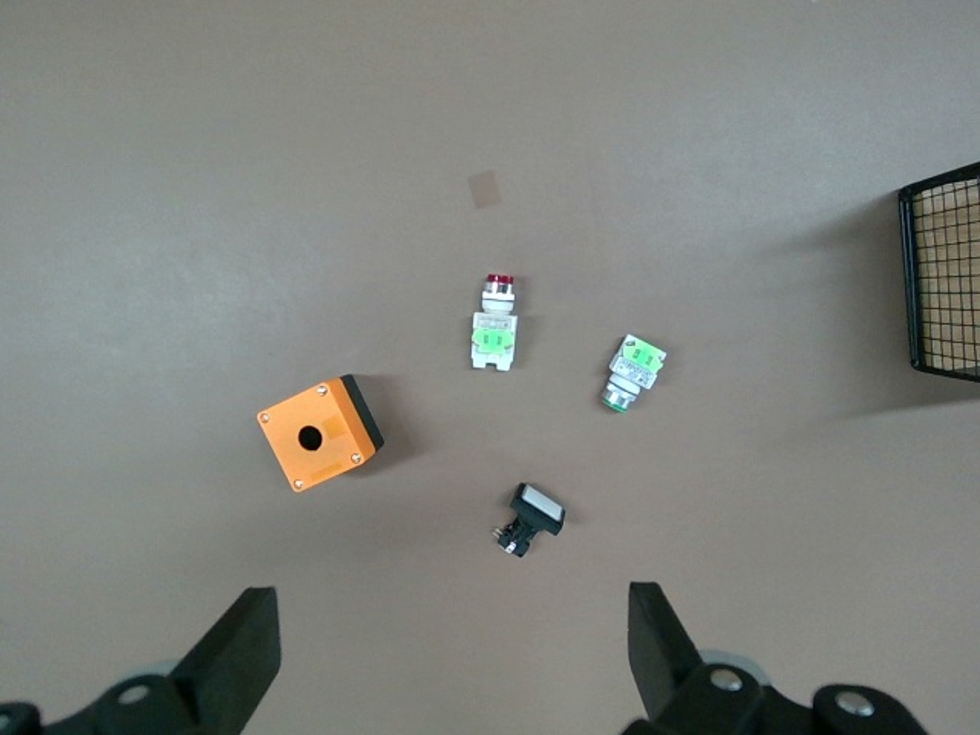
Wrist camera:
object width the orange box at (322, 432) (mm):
88
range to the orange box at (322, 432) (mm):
507
